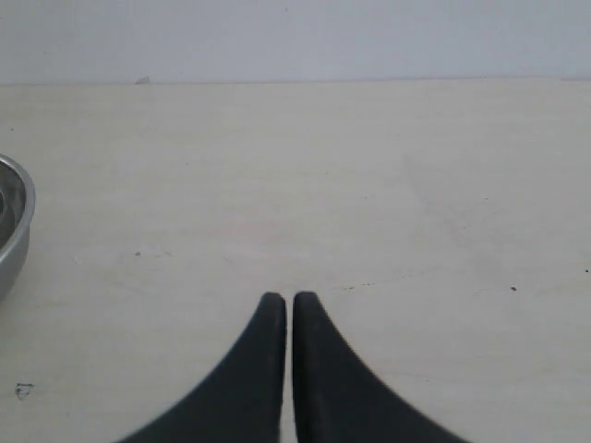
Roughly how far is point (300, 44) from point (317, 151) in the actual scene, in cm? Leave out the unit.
20.3
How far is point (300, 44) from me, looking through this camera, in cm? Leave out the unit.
63.3
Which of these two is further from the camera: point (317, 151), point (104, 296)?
point (317, 151)
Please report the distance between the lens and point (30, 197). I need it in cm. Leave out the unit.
32.8
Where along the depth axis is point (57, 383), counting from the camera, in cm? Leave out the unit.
28.9
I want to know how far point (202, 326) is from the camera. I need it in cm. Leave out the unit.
32.1
